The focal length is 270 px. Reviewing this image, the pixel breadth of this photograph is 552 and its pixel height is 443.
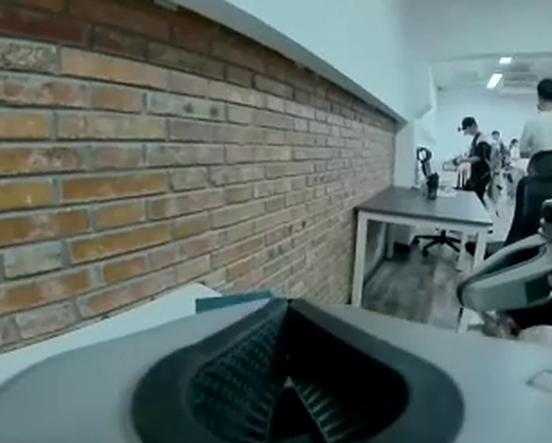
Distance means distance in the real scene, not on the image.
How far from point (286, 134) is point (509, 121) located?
5.823 meters

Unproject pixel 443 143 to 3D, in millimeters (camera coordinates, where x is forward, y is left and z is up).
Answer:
(4269, -3024, 1322)

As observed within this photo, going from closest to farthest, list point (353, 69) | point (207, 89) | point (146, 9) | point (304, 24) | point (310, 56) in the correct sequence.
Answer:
point (146, 9) → point (207, 89) → point (304, 24) → point (310, 56) → point (353, 69)

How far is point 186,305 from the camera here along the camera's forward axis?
0.628m

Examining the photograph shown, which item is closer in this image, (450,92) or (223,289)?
(223,289)

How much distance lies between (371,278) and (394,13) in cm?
230.6

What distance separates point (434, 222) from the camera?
1.441 metres

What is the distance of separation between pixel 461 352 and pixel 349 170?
1.620 meters

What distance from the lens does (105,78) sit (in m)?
0.437

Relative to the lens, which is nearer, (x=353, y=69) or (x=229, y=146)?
(x=229, y=146)

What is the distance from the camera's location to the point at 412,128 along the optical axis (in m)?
2.541

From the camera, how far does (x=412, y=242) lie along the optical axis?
3.087 metres

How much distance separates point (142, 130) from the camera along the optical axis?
21.01 inches

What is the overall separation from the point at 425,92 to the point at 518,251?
2.848m

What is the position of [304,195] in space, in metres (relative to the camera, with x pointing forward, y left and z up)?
(1.167, -0.125, 0.111)

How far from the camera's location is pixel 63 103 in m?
0.390

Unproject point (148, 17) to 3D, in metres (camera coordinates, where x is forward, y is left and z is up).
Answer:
(0.463, 0.291, 0.440)

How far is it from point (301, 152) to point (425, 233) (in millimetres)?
2765

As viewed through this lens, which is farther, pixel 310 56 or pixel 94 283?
pixel 310 56

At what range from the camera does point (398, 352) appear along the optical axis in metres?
0.067

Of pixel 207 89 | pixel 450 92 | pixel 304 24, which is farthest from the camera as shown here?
pixel 450 92

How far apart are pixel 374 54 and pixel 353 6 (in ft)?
1.299

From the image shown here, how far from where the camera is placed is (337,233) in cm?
153.8
